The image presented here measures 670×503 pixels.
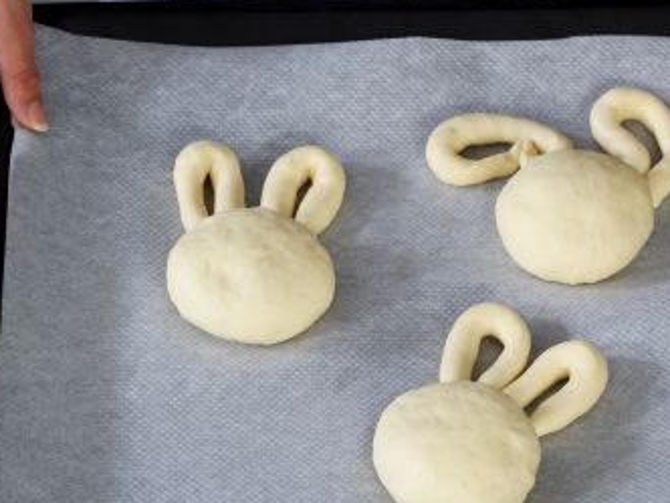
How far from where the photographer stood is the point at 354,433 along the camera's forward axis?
97 centimetres

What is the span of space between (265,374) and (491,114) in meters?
0.25

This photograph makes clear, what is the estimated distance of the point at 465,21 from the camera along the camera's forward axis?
1.12 m

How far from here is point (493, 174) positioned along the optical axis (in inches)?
42.1

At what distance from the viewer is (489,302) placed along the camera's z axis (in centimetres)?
103

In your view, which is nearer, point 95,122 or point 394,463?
point 394,463

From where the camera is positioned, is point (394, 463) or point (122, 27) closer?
point (394, 463)

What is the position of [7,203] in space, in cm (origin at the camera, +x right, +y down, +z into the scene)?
(-21, -3, 105)

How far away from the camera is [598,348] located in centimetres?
100

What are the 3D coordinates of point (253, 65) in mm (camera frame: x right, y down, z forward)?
(-57, -130, 1117)

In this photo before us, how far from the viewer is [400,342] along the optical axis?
1.01 m

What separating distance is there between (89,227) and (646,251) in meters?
0.37

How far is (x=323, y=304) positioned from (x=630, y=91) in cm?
26

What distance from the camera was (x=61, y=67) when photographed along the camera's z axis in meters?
1.11

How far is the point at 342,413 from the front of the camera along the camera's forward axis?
3.21 ft

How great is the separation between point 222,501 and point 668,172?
1.22 ft

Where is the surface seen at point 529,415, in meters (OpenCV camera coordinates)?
(0.12, 0.10, 0.99)

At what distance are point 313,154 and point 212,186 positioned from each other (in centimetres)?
9

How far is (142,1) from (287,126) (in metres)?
0.15

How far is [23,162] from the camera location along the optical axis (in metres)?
1.07
